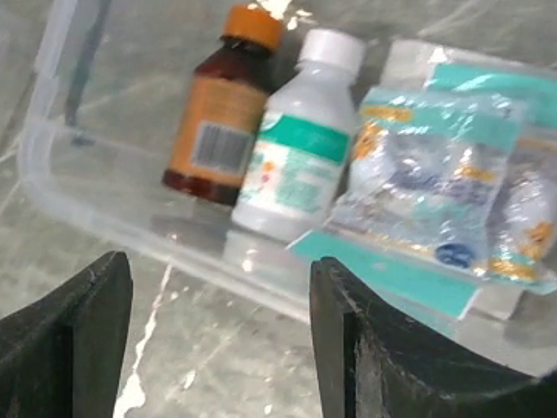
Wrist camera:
- Would it be false to say the packet near (433, 149) is to the right of the white bottle near (310, 126) from the camera's view? Format: JSON
- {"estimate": "no"}
- Suppose a robot labels objects in order along a horizontal pass, and the packet near (433, 149) gets a later label than the white bottle near (310, 126). Did it start at the right or left? Format: JSON
- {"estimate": "left"}
